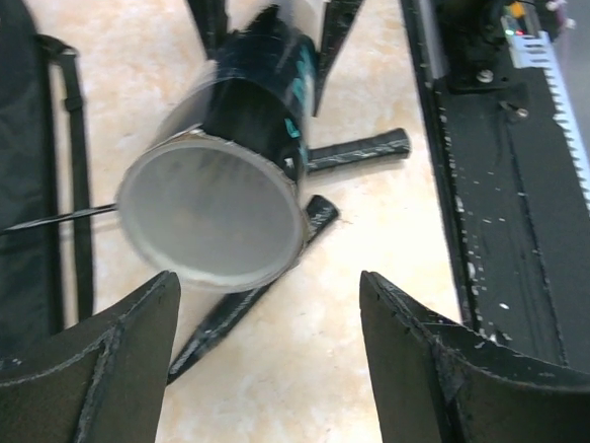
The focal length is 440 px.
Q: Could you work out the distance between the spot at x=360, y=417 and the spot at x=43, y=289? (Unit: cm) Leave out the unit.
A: 29.7
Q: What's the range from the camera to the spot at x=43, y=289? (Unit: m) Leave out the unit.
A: 0.379
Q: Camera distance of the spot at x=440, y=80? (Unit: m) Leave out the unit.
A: 0.470
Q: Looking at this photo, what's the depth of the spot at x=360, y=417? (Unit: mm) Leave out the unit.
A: 349
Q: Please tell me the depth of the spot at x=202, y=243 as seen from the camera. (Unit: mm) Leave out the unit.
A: 177
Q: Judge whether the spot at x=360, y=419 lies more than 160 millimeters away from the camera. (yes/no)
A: Yes
